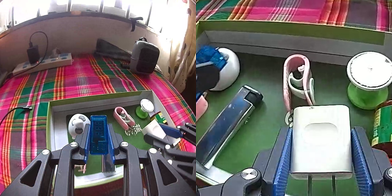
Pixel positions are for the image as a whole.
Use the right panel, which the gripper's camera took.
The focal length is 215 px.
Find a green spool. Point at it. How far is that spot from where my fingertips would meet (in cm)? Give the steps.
Where the fingertips would meet: pixel (321, 138), depth ~ 12.9 cm
Green spool: pixel (369, 80), depth ~ 14.3 cm
Forward = object depth - fingertip depth = 14.3 - 12.9 = 1.4 cm
Right of the fingertips ~ 3.3 cm
Down from the fingertips ~ -3.6 cm
Straight-line distance = sqrt(forward**2 + right**2 + down**2) = sqrt(1.4**2 + 3.3**2 + (-3.6)**2) = 5.1 cm
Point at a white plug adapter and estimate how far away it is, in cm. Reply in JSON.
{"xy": [321, 139], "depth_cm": 11.0}
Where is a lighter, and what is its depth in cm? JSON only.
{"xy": [228, 124], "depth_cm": 15.6}
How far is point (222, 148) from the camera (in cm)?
14.8
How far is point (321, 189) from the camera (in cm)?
13.1
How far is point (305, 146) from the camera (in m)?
0.108
